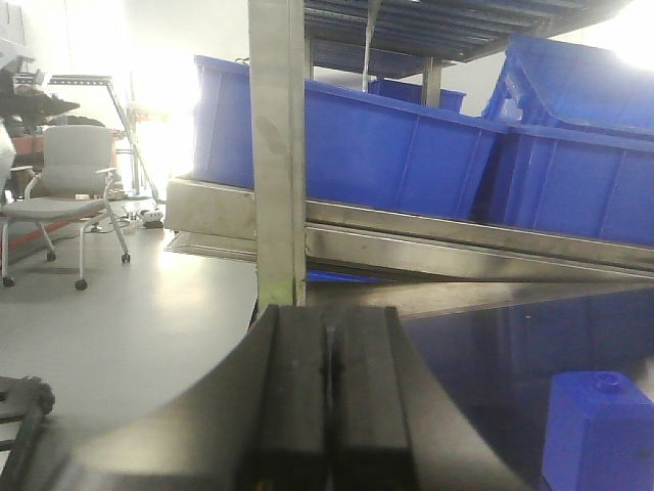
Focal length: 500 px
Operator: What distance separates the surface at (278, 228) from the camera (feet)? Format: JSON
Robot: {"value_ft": 2.1}
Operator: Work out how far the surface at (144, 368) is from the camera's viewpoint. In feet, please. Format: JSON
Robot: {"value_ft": 5.8}
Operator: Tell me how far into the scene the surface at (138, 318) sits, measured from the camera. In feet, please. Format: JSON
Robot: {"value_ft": 7.0}
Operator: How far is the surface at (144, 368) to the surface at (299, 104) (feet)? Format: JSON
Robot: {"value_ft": 4.7}
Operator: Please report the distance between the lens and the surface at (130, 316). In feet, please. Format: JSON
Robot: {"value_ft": 7.1}
